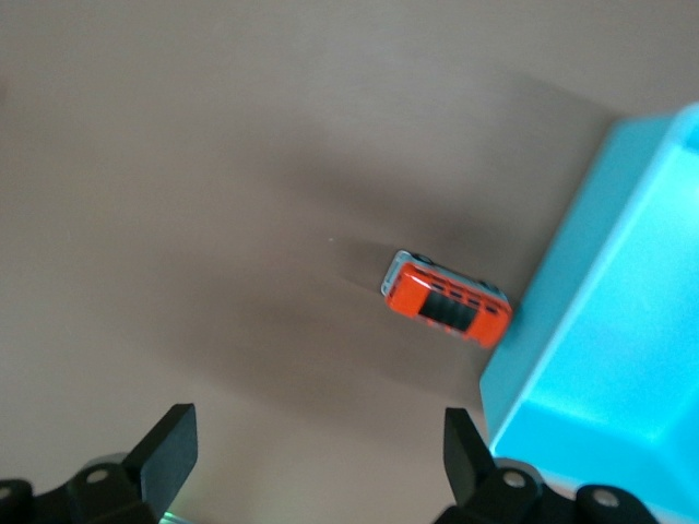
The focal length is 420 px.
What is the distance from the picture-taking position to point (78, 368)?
0.498 metres

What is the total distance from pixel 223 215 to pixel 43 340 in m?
0.277

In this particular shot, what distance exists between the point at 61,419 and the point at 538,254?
1.956ft

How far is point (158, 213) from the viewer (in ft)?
1.402

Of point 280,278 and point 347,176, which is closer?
point 347,176

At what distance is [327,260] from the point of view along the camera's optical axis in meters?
0.431

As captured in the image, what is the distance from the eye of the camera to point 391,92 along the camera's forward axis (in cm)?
37.5

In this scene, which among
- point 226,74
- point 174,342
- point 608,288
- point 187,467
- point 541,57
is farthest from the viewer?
point 174,342

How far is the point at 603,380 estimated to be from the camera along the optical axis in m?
0.449

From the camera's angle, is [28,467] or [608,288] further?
[28,467]

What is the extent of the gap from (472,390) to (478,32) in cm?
35.6

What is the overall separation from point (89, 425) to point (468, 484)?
563 millimetres

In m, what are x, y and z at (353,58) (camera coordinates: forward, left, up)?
(0.368, -0.001, 0.180)

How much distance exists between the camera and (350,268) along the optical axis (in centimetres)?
43.2

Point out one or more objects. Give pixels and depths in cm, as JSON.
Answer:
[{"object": "bus", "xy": [448, 308], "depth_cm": 38.1}, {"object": "box", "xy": [612, 328], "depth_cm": 43.0}]

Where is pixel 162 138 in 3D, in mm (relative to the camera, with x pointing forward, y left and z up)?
(402, 182, 120)

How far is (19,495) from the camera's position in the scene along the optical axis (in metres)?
0.099

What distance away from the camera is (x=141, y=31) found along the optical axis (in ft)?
1.224
